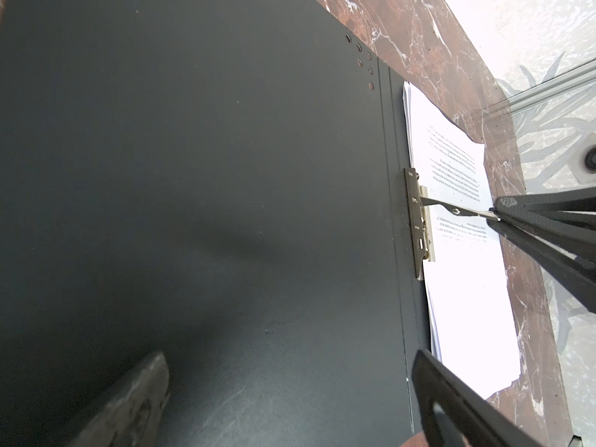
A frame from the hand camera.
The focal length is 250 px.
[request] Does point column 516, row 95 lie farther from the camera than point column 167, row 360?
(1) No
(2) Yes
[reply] 2
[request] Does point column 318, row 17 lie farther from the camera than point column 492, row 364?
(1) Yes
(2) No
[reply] 2
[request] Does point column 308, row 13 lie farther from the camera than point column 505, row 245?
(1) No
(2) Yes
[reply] 1
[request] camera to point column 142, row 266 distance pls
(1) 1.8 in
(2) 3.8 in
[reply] 2
